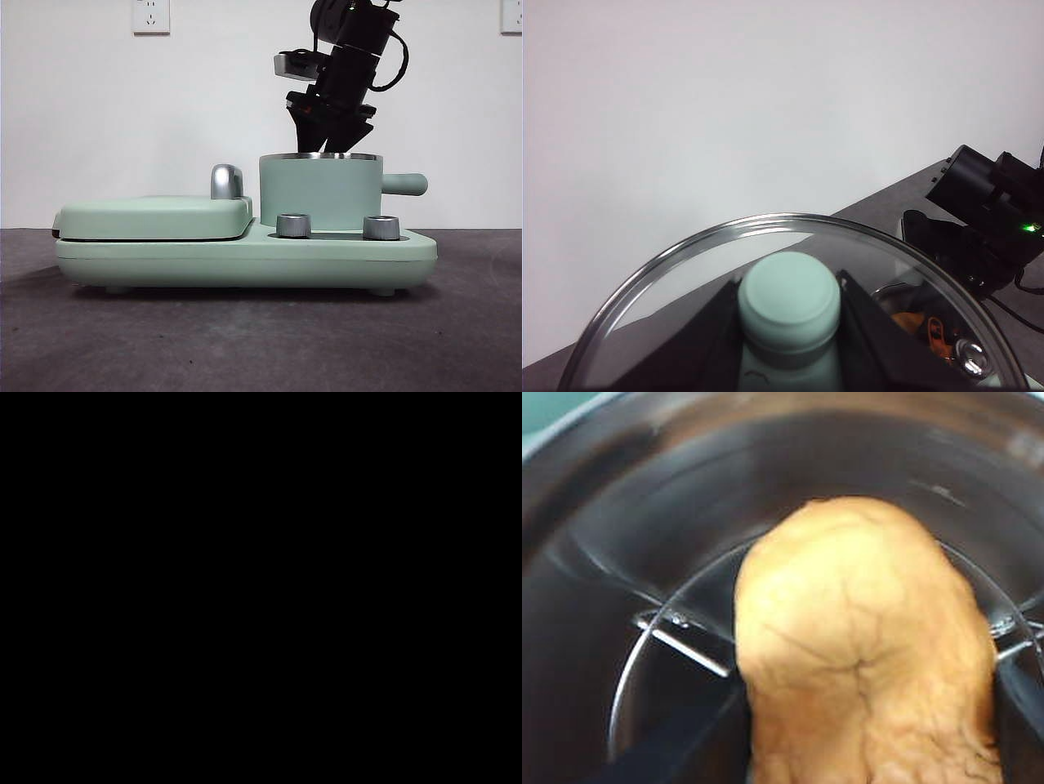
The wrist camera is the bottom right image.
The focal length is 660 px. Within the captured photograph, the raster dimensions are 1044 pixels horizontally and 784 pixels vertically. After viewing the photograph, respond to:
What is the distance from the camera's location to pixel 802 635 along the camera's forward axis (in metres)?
0.112

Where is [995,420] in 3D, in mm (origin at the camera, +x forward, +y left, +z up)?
(111, -37, 29)

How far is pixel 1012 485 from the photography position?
0.396ft

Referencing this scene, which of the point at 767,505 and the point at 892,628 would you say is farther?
the point at 767,505

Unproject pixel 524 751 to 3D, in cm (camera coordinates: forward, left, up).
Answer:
(14.9, 5.3, -3.3)

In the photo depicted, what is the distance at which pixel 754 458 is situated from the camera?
0.136m

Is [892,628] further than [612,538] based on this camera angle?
No

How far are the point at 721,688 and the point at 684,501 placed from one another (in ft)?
0.154

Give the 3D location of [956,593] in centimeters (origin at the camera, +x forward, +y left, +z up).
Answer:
(11.6, -3.1, -0.1)

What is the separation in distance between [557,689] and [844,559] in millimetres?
76

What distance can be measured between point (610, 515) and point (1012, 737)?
3.42 inches

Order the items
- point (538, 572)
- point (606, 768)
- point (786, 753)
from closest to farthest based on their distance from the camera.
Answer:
point (606, 768)
point (786, 753)
point (538, 572)

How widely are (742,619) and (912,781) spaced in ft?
0.127

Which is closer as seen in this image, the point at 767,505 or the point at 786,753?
the point at 786,753

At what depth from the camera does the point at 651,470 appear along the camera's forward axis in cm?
13.2

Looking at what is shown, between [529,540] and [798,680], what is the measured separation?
57 millimetres

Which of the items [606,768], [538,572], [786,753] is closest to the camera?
[606,768]

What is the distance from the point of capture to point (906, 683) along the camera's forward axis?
0.111 metres

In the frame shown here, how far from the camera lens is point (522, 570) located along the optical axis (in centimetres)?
13.3

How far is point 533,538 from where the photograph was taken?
0.424 feet

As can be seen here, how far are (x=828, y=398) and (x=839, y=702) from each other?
0.055 metres

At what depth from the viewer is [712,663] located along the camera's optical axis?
172mm

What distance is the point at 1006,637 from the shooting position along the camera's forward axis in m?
0.147
